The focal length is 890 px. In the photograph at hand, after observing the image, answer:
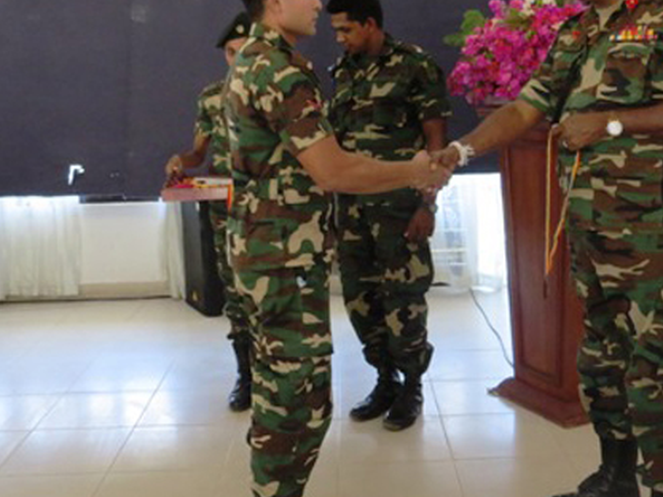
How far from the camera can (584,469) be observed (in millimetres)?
2805

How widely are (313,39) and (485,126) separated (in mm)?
2444

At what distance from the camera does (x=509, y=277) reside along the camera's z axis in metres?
3.44

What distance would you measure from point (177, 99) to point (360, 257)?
1.94 m

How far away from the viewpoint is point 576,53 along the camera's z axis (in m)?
2.24

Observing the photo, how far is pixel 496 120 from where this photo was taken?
239 cm

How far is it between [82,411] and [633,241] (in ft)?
7.71

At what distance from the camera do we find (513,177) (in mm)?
3242

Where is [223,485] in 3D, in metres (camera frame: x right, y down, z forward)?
(-0.33, 0.74, 2.87)

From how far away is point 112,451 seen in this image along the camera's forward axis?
3183 millimetres

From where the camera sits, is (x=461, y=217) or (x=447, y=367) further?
(x=461, y=217)

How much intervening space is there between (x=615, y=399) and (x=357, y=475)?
35.5 inches

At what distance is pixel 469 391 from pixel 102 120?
2504mm

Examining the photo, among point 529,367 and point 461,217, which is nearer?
point 529,367

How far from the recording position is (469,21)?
3270mm

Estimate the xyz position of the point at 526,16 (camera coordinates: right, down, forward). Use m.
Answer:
(0.68, -0.81, 3.04)

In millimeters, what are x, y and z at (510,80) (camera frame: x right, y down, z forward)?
(623, -585, 3031)

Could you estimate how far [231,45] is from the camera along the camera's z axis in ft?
10.5

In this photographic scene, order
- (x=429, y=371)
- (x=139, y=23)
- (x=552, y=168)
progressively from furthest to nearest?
(x=139, y=23)
(x=429, y=371)
(x=552, y=168)

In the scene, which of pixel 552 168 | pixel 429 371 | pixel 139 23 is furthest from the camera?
pixel 139 23

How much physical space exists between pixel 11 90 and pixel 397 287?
267 cm

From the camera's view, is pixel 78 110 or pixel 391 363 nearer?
pixel 391 363

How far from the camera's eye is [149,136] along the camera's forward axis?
15.8 ft
